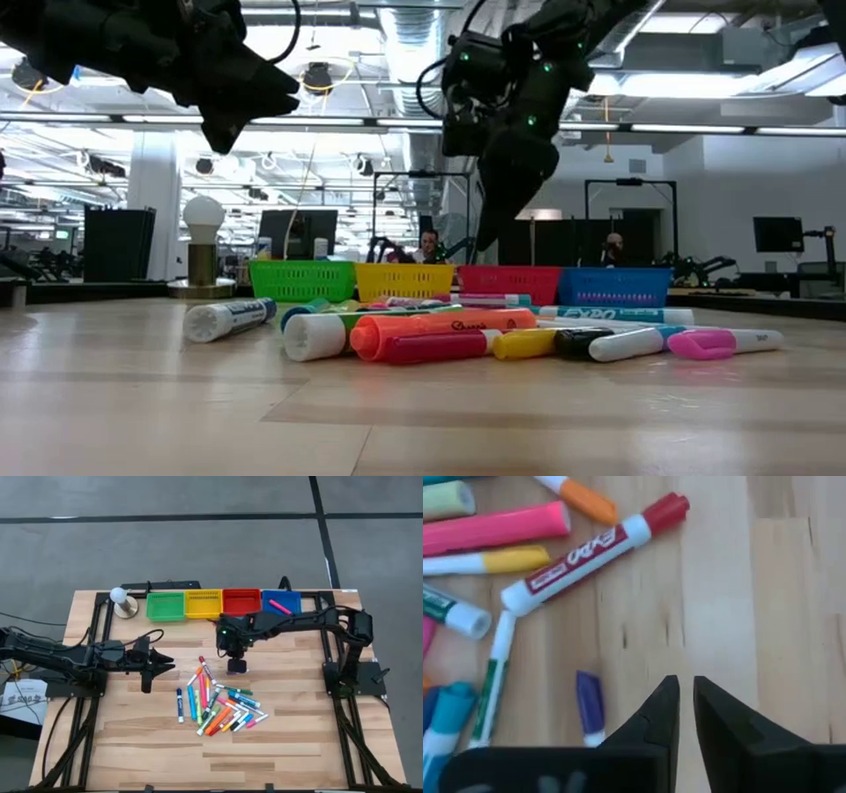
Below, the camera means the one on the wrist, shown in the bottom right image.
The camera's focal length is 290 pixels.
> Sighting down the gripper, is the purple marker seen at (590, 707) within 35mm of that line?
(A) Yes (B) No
(B) No
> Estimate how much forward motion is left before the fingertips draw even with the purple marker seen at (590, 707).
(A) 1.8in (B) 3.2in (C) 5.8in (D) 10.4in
(A) 1.8in
